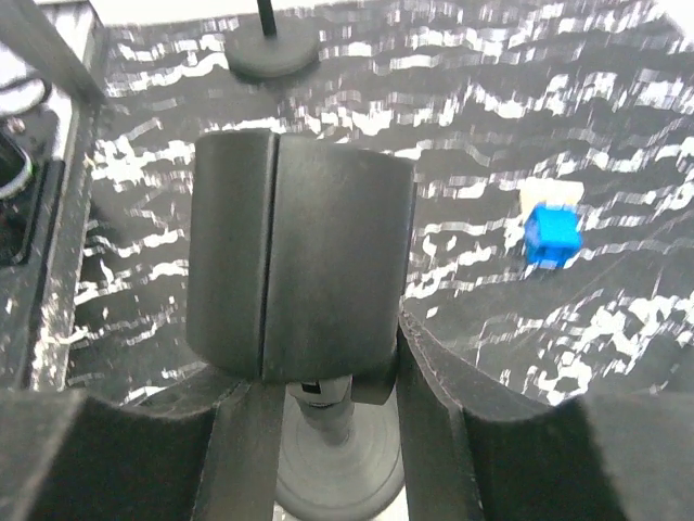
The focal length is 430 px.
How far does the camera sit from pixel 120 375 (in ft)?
1.06

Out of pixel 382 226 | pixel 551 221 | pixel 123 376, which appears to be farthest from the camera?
pixel 551 221

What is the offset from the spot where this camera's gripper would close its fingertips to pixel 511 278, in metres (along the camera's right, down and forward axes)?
(0.140, -0.008, 0.211)

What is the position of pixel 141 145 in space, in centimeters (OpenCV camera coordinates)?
(-21.5, -12.4, 44.0)

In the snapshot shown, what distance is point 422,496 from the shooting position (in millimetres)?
85

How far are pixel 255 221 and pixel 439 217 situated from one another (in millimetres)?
343

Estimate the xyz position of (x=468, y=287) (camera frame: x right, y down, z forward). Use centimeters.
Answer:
(10.2, 1.9, 35.7)

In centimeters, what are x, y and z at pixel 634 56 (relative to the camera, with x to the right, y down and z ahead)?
(34.6, -25.0, 50.6)

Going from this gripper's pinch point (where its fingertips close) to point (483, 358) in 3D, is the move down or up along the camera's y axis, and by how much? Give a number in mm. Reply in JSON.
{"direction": "down", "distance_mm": 52}

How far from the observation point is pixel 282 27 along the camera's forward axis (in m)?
0.51

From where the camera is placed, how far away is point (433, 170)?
0.42m

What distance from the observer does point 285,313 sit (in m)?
0.07

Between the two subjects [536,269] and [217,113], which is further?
[217,113]

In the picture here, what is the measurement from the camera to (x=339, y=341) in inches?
2.80

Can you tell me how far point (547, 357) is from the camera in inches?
12.83

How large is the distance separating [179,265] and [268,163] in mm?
335

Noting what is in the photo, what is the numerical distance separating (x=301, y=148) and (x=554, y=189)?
349mm

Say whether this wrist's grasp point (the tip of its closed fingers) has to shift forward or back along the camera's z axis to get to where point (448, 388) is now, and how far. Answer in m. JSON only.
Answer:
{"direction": "back", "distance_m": 0.068}

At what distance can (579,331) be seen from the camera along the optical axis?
0.34m

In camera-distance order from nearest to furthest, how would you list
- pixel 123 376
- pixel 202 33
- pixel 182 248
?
pixel 123 376 → pixel 182 248 → pixel 202 33

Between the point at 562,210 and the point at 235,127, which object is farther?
the point at 235,127

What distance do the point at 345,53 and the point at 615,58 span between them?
1.065 feet

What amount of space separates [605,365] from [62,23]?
2.394ft

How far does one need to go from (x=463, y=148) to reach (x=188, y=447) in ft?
1.42

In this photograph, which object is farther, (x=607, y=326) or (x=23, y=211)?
(x=23, y=211)

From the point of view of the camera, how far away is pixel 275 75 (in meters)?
0.48

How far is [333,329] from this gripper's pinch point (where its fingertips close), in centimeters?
8.0
